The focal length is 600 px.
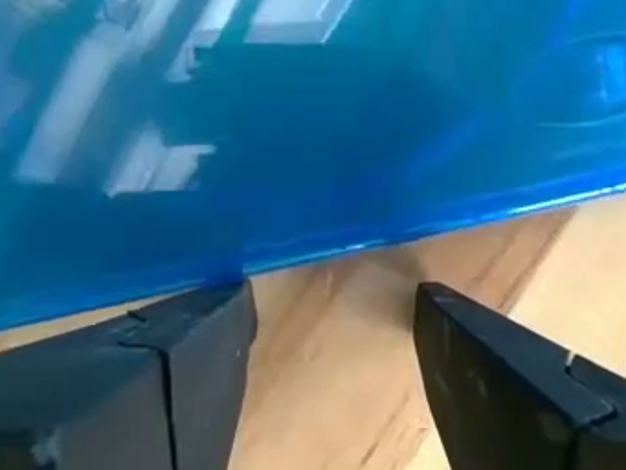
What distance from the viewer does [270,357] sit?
11.3 cm

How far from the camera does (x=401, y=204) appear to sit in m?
0.098

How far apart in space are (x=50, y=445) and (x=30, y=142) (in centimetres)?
7.2

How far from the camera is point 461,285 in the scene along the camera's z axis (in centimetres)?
10.8

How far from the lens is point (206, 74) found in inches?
3.66

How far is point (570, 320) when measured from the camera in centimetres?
11.2

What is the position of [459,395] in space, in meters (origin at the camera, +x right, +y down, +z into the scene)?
(0.021, 0.023, 0.087)

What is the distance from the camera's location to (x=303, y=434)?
0.116 m

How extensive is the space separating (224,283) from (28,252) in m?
0.034

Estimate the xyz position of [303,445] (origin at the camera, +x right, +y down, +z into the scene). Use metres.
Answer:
(-0.002, 0.040, 0.117)

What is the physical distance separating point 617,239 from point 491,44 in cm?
4.3

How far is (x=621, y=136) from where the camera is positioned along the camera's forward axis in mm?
97

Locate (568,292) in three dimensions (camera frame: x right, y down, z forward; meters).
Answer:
(0.046, 0.010, 0.111)

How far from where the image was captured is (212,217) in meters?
0.097

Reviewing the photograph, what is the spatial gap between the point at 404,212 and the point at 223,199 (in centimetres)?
3.0

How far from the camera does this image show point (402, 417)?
11.6 centimetres

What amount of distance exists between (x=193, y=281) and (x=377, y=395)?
0.042 meters

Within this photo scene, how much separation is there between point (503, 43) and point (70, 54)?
0.069m
